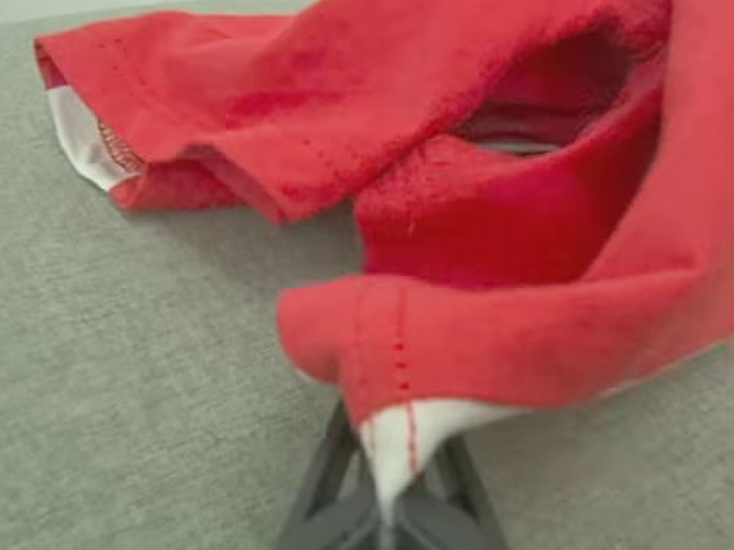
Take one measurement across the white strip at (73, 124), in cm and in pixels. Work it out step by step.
Physical size ~ 2.9 cm
Edge pixels: (53, 88), (110, 188)
Apparent size = sqrt((110 - 53)**2 + (188 - 88)**2) = 115 px
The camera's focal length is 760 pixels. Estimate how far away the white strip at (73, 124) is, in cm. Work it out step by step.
Depth = focal length * physical size / apparent size = 760 * 2.9 / 115 = 19.2 cm
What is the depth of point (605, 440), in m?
0.15
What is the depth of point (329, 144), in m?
0.16
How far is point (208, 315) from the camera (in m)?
0.16
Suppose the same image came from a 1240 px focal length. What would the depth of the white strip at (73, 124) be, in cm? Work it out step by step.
Depth = focal length * physical size / apparent size = 1240 * 2.9 / 115 = 31.3 cm
